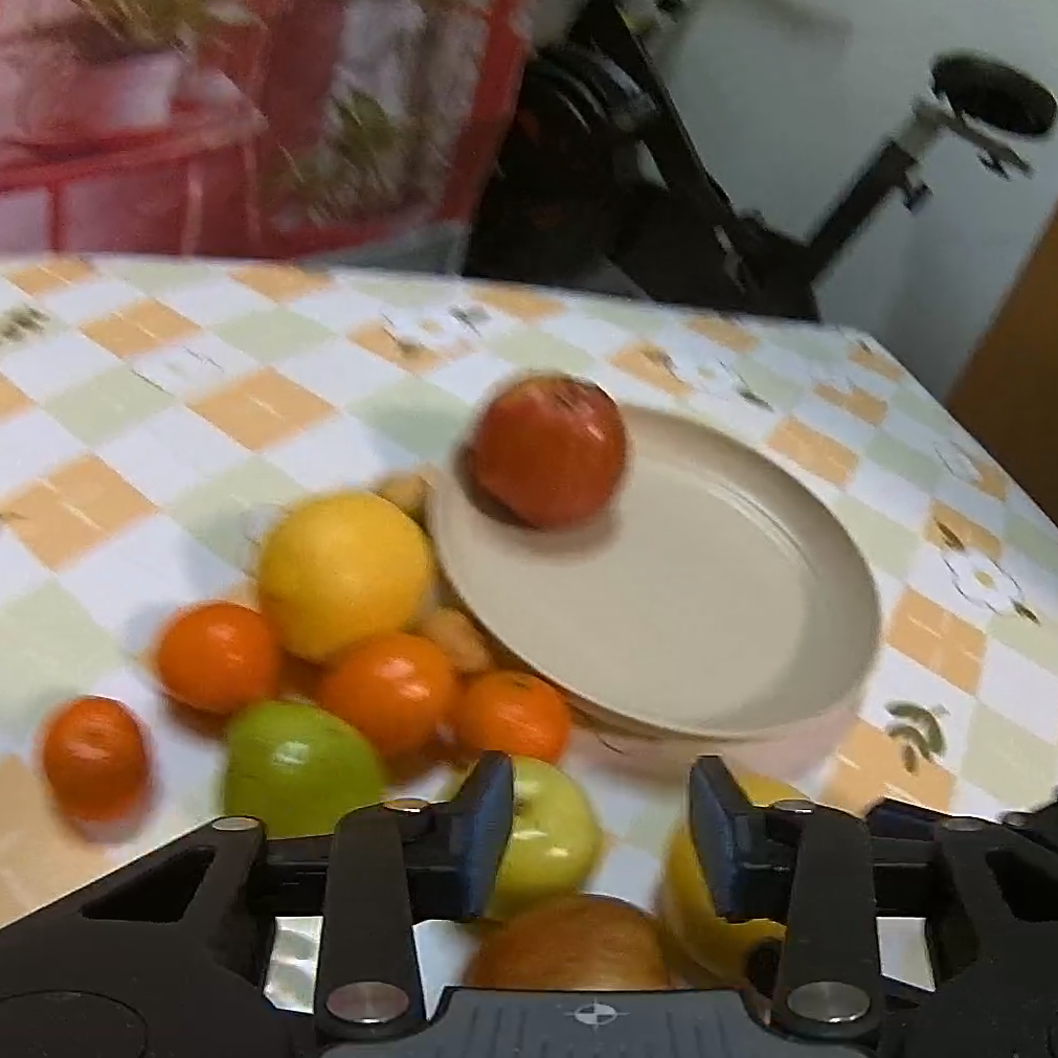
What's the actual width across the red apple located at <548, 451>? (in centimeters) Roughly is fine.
6 cm
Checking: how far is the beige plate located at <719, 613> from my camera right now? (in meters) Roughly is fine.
0.33 m
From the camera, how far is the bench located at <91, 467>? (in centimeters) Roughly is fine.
28 cm
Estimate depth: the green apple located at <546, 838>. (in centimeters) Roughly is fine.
19 cm
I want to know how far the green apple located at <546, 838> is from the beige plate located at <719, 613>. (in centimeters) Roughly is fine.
16 cm
